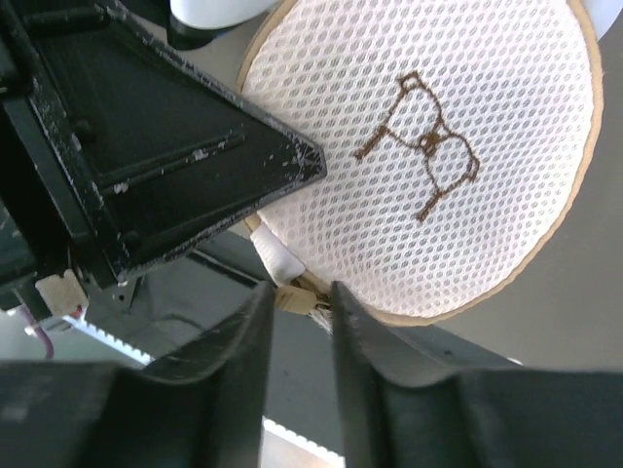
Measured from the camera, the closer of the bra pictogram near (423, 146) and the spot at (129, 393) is the spot at (129, 393).
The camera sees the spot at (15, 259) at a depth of 8 cm.
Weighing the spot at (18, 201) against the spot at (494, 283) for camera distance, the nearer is the spot at (18, 201).
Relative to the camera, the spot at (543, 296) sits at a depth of 29 cm.
